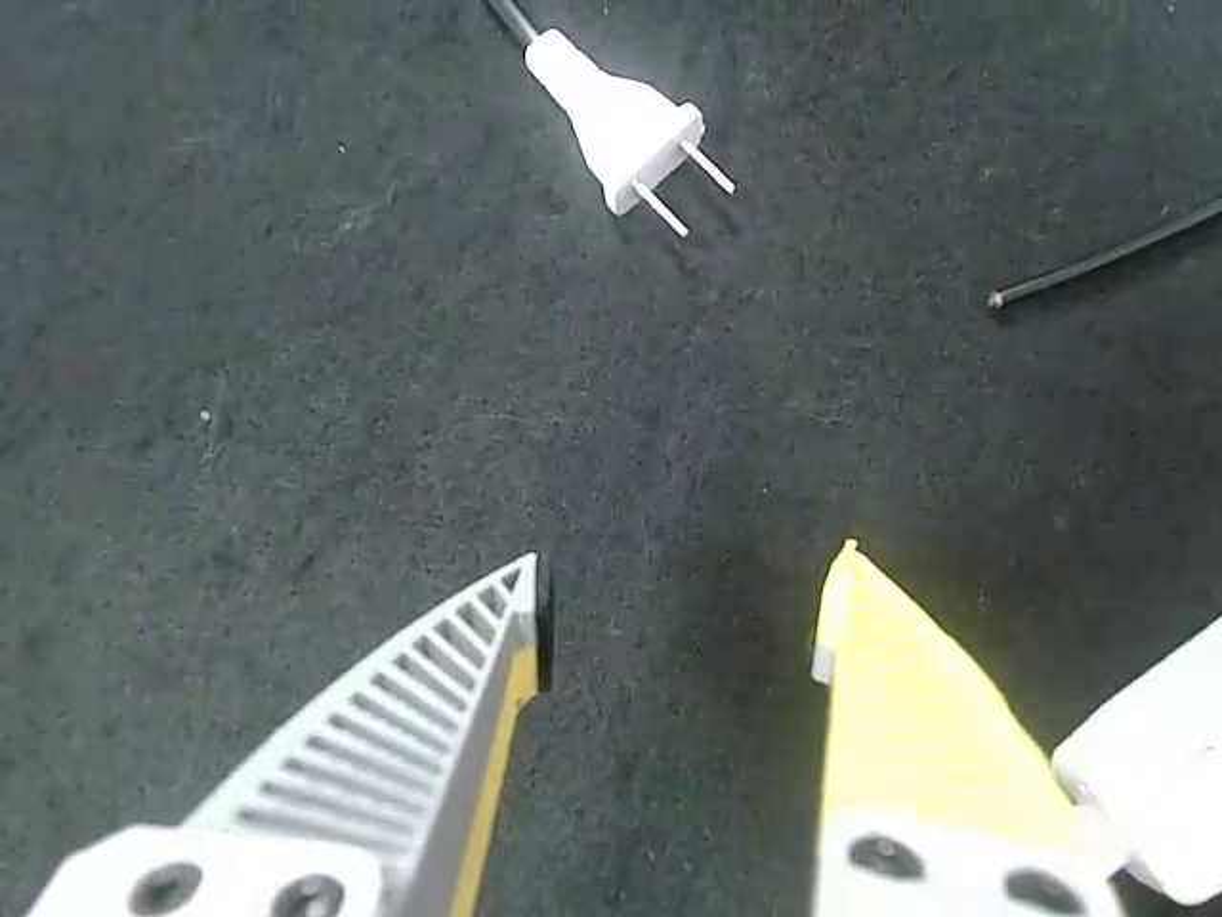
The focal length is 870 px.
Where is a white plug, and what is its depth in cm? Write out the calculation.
Location: (634, 134)
Edge pixels: (583, 152), (670, 101)
Apparent size = sqrt((670 - 583)^2 + (152 - 101)^2) = 101 px
Real size: about 2.0 cm
Depth = focal length * real size / apparent size = 870 * 2.0 / 101 = 17.2 cm
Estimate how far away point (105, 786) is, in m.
0.171
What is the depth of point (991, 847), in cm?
7.4
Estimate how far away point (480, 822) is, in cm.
9.7
